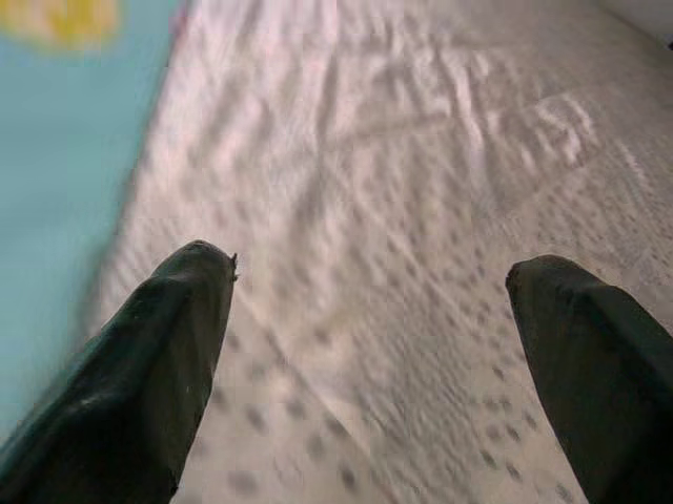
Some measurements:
**which is nearer, pixel (628, 365) or pixel (598, 111)**
pixel (628, 365)

**What's the camera depth reading for pixel (519, 147)? (in cm)**
approx. 40.4cm

**Next: depth of pixel (434, 89) minus depth of pixel (67, 81). (in cm)**
approx. 18.7cm

**Under 50cm from the camera, pixel (617, 257)?**
yes

**At what distance from the camera does pixel (287, 471) appear? (in cm)**
approx. 15.5cm

**Give the 3D distance separating pixel (434, 89) and pixel (287, 471). (in cm)**
approx. 35.1cm

**How far apart, point to point, are pixel (628, 365) and pixel (617, 257)? (in cm)**
approx. 35.3cm

